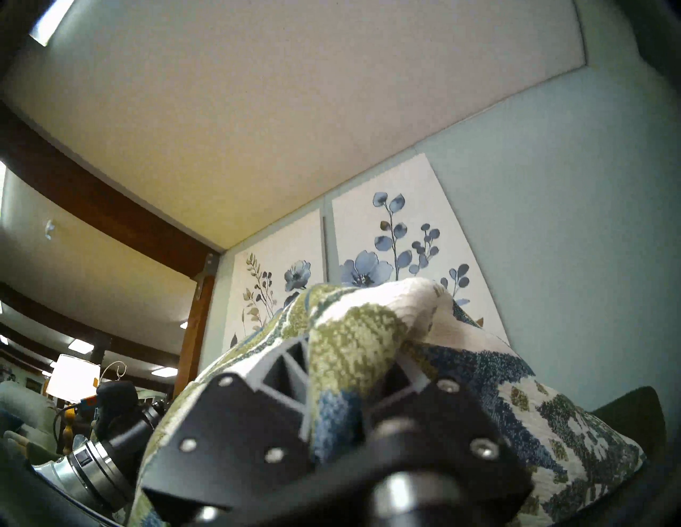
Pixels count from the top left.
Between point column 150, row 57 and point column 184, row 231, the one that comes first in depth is point column 150, row 57.
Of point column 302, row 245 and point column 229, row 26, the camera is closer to point column 229, row 26.
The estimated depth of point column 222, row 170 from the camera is 1.6 metres.
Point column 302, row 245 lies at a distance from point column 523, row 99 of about 1.5 metres.
